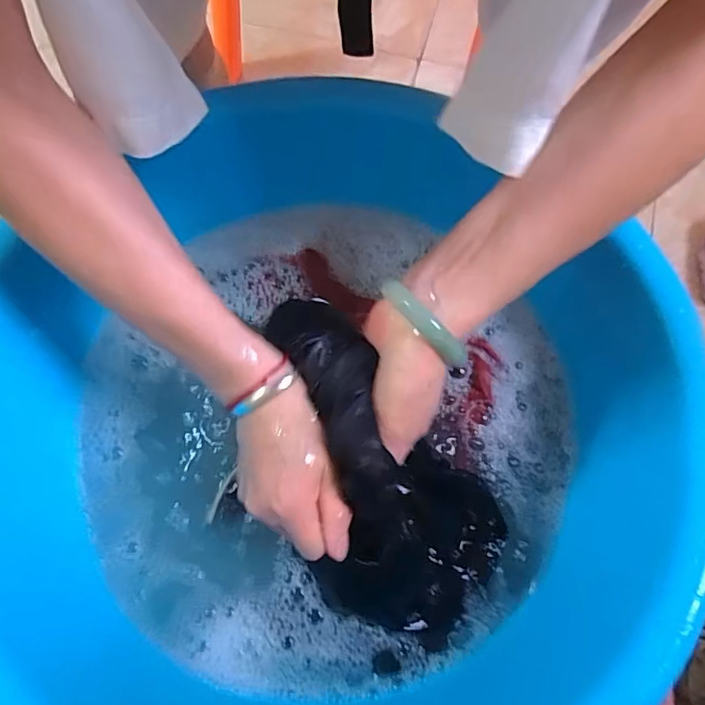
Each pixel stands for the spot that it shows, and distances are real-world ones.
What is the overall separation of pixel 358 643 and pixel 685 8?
42.4 centimetres

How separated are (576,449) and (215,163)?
15.40 inches

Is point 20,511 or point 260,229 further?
point 260,229

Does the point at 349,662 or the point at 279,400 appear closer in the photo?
the point at 279,400

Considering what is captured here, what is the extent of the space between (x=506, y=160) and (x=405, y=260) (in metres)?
0.192

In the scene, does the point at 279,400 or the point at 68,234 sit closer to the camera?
the point at 68,234

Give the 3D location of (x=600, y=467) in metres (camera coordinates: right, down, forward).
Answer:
(0.186, 0.087, 0.376)

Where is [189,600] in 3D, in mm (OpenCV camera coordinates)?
(-123, 187, 366)

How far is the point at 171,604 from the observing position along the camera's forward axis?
0.364 meters

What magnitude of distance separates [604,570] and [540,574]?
0.061m

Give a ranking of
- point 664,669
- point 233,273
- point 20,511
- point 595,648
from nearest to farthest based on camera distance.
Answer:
point 664,669 → point 595,648 → point 20,511 → point 233,273

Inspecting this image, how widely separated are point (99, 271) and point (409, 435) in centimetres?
20.0

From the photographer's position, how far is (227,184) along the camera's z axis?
46.8 cm

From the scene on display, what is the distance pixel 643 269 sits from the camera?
358 millimetres

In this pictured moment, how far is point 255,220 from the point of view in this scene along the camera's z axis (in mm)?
477

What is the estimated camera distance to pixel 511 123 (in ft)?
0.896

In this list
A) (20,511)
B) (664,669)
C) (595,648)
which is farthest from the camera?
(20,511)

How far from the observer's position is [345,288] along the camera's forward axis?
463mm

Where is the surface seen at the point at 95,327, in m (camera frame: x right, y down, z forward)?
(-0.217, -0.019, 0.431)

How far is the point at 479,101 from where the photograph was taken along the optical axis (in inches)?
11.34

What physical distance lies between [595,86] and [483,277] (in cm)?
11.8

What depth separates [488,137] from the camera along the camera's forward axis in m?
0.285

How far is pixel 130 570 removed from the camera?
37.4cm
